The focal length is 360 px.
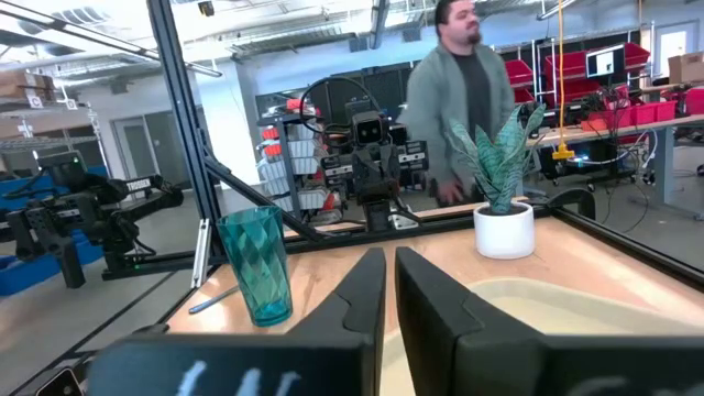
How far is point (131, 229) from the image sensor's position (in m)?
0.68

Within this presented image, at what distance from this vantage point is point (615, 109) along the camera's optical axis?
2.44 m

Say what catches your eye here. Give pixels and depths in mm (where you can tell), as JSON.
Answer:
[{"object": "cup", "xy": [255, 264], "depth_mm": 454}, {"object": "person", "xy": [462, 99]}]

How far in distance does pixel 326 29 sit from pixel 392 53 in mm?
865

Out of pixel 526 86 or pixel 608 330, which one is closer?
pixel 608 330

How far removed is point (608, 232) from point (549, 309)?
0.783 ft

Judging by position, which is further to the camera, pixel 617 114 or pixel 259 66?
pixel 259 66

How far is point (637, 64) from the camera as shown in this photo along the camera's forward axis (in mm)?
3644

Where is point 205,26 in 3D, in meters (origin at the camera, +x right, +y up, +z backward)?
(-1.633, 1.888, -3.846)

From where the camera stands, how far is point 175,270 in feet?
2.29

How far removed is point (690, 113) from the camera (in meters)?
2.42

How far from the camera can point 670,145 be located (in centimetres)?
268.1

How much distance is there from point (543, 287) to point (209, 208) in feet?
1.88

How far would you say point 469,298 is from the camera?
0.230 feet

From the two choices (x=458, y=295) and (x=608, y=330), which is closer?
(x=458, y=295)

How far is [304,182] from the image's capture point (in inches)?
114.99

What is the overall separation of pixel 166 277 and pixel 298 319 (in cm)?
35.1

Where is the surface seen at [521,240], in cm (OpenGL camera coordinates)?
(26.5, -6.5, -55.6)
